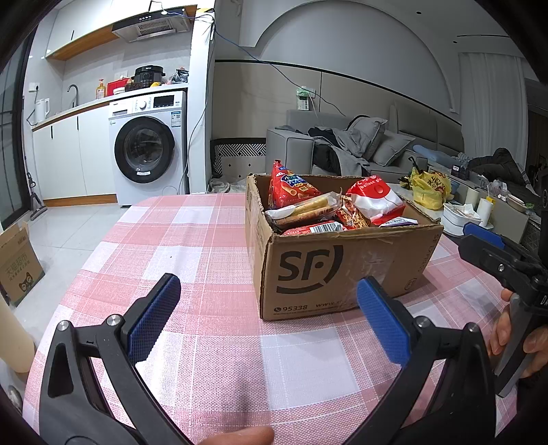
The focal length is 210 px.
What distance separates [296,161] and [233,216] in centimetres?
143.7

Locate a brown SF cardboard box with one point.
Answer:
(342,270)

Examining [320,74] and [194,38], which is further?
[320,74]

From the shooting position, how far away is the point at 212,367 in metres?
0.170

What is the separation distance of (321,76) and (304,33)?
2.019 feet

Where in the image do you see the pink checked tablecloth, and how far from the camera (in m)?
(191, 240), 0.390 m

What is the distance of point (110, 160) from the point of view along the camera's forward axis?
1.543 metres

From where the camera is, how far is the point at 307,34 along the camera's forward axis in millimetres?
1848

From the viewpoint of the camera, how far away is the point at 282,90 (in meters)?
2.147

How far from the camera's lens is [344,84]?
2174 millimetres

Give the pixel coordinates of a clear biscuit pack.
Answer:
[308,209]

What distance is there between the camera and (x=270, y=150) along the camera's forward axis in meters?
2.231

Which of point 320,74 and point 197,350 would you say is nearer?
point 197,350

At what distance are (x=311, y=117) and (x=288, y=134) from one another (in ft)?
1.740

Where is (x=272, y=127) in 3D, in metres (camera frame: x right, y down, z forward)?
(0.068, -1.015, 2.334)

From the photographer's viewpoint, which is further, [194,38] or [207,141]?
[207,141]

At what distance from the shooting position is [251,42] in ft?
5.903

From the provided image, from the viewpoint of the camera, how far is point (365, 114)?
2.360 meters

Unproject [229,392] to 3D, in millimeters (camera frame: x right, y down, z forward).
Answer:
(-35, 166, 147)

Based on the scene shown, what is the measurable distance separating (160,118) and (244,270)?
181.1 cm
